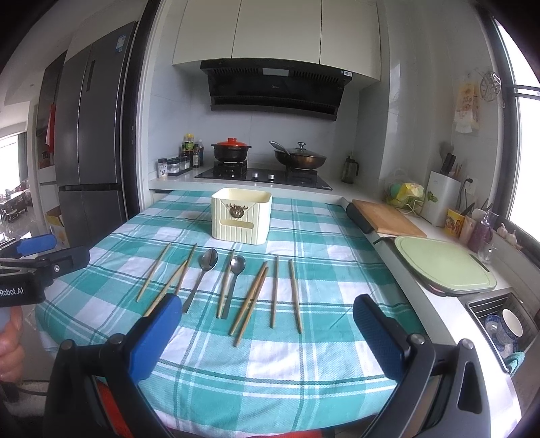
The black gas hob at x=222, y=170 reaches the cream utensil box at x=240, y=212 after moving, by the camera's directions, 19.7cm right, 31.7cm down and 63.8cm back.
To reach the cream utensil box at x=240, y=212, the wooden board at x=385, y=219 would have to move horizontally in the image, toward the left.
the depth move for the wooden board at x=385, y=219 to reach the black gas hob at x=222, y=170, relative to the camera, is farther
